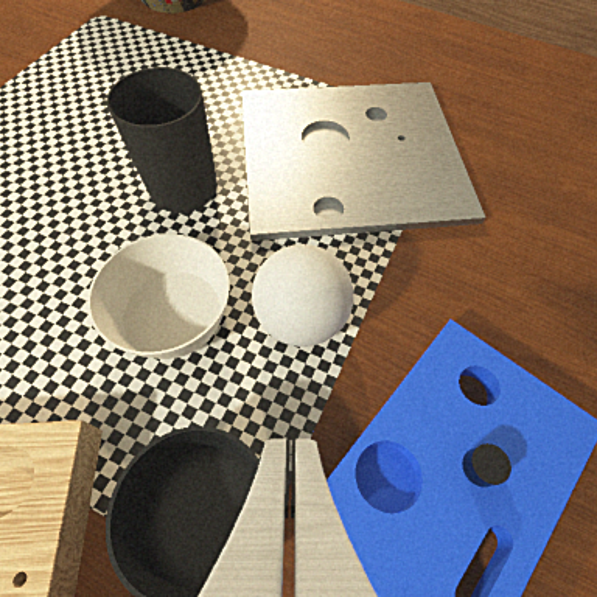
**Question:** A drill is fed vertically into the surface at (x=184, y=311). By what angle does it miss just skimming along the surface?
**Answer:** 90°.

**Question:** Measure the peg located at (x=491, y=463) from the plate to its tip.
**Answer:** 1.5 cm.

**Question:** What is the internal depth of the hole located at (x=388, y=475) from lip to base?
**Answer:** 1.4 cm.

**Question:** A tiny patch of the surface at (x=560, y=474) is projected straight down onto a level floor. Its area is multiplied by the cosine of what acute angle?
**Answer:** 0°.

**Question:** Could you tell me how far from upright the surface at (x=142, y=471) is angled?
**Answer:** 3°.

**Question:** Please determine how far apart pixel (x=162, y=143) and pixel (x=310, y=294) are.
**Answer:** 14.9 cm.

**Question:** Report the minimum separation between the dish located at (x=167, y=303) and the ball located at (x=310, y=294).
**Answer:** 1.5 cm.

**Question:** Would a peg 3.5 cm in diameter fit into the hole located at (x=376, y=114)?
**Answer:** No.

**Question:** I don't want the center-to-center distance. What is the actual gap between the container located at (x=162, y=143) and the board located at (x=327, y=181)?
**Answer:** 2.6 cm.

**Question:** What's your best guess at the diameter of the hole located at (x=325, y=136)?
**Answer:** 4.5 cm.

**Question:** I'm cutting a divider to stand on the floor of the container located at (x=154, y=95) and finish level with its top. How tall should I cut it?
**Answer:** 8.4 cm.

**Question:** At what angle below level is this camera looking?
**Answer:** 61°.

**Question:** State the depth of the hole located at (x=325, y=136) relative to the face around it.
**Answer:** 0.5 cm.

